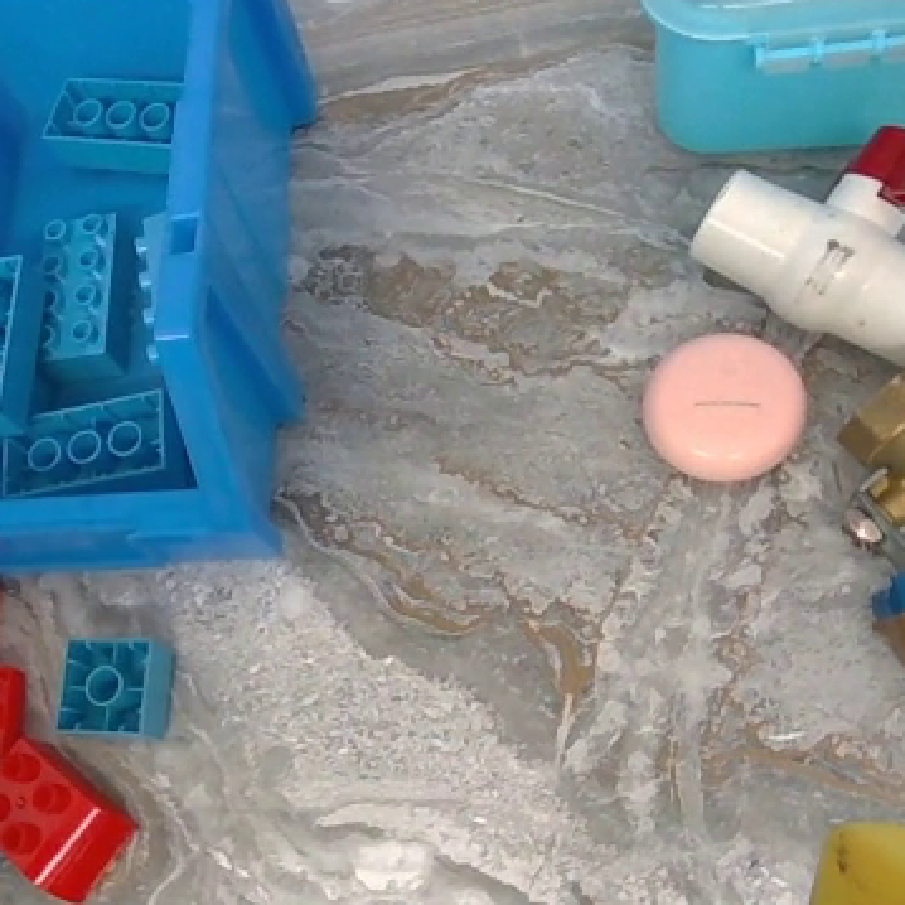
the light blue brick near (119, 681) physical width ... 0.04 m.
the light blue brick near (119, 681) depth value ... 0.33 m.
